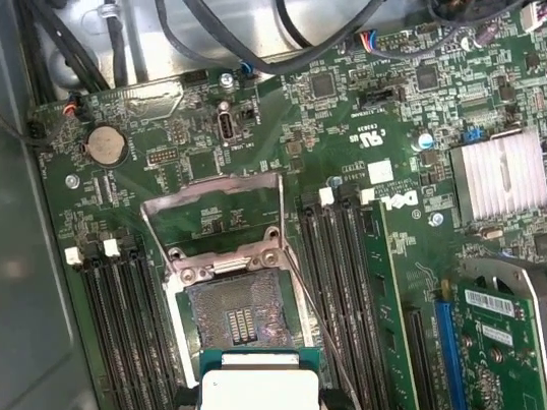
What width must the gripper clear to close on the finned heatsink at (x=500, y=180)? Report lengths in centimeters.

4.8

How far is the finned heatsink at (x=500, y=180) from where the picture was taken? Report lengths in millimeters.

219

